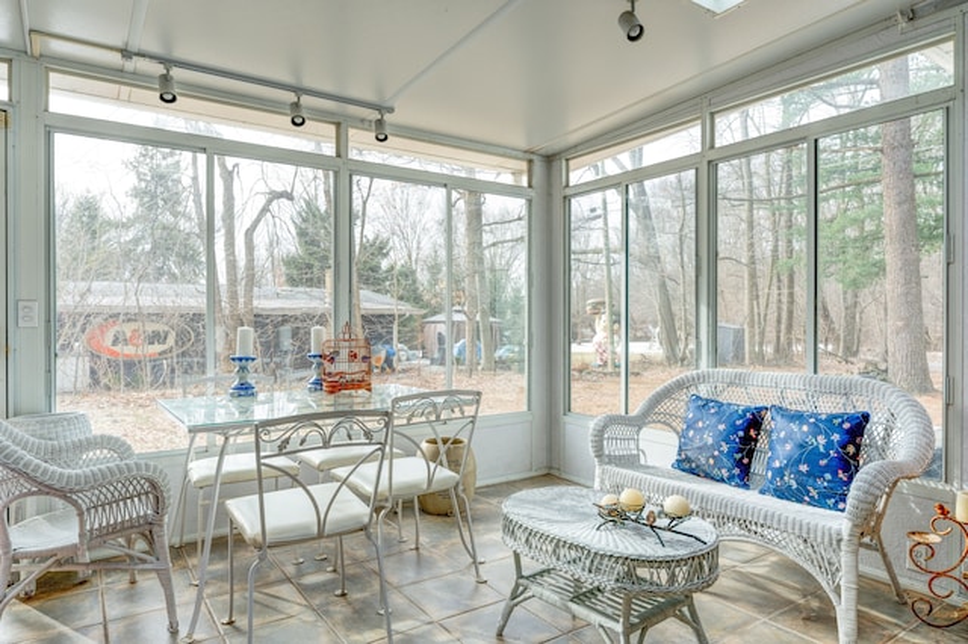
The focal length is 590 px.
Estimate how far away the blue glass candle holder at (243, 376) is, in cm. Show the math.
Edge pixels: (243, 355), (242, 397)
Physical span ≈ 21.5 cm
Apparent span = √((243 - 242)² + (397 - 355)²) = 42 px
Depth = focal length × physical span / apparent span = 590 × 21.5 / 42 = 302.0 cm
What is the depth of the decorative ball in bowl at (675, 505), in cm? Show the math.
Edge pixels: (662, 506), (691, 506)
Physical span ≈ 11.1 cm
Apparent span = 691 - 662 = 29 px
Depth = focal length × physical span / apparent span = 590 × 11.1 / 29 = 225.8 cm
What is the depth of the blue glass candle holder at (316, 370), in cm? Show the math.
Edge pixels: (314, 353), (314, 391)
Physical span ≈ 21.7 cm
Apparent span = 391 - 353 = 38 px
Depth = focal length × physical span / apparent span = 590 × 21.7 / 38 = 336.9 cm
